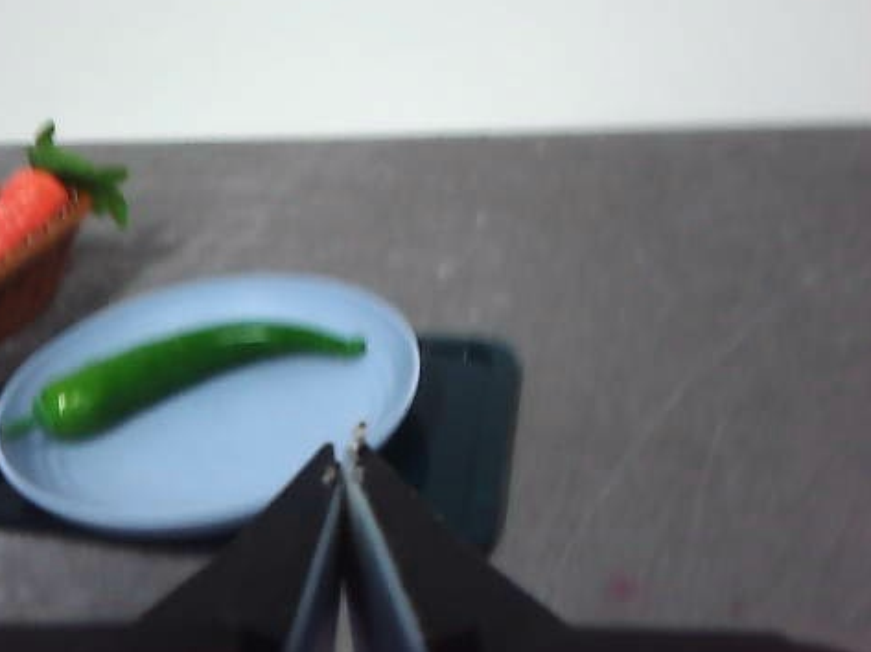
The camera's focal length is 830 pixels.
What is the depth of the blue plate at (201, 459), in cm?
39.8
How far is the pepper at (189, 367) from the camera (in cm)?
40.0
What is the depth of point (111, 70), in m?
0.79
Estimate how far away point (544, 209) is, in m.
0.59
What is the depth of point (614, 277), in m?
0.50
